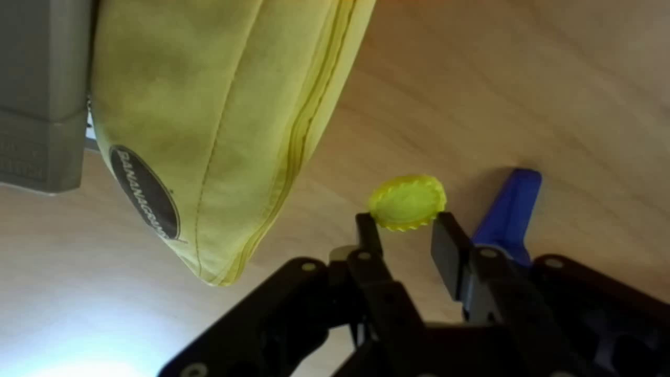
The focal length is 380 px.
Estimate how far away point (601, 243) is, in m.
0.250
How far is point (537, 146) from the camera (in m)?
0.206
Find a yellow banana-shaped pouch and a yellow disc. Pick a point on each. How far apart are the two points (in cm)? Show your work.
Yellow banana-shaped pouch: pixel (225, 120), depth ≈ 13.9 cm
Yellow disc: pixel (409, 202), depth ≈ 15.9 cm
Offset in the image plane ≈ 7.6 cm
Depth offset = 15.9 - 13.9 = 2.0 cm
Total distance = √(offset in the image plane² + depth offset²) = √(7.6² + 2.0²) = 7.9 cm
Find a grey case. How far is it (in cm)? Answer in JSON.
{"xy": [41, 94], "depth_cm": 12.4}
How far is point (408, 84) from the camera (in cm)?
18.3
